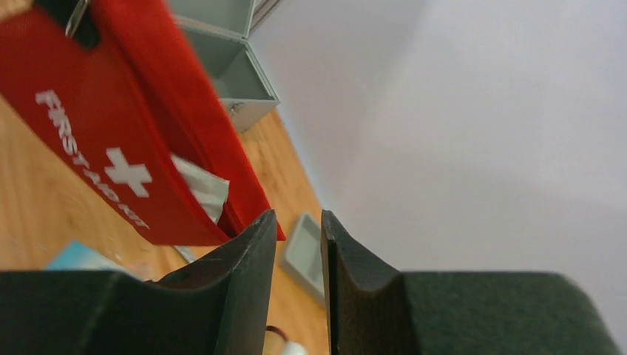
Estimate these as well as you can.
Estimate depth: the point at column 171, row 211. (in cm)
I'd estimate 23.7 cm.
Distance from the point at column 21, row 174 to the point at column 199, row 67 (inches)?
Around 13.0 in.
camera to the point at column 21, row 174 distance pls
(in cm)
Approximately 36.3 cm.
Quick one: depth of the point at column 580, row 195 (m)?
I'd estimate 0.559 m.
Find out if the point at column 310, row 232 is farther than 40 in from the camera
no
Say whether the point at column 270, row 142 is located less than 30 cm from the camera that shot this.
no
